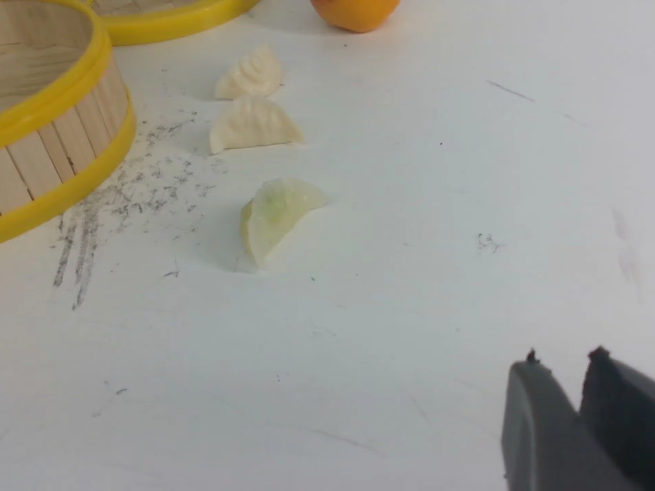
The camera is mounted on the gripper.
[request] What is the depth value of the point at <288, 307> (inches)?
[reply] 11.3 inches
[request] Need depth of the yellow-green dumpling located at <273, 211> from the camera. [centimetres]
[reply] 31.7 centimetres
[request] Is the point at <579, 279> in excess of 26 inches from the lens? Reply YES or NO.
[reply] NO
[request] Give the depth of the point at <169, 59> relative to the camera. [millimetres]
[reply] 502 millimetres
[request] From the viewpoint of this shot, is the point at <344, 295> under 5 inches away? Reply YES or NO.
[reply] NO
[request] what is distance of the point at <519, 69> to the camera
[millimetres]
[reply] 423 millimetres
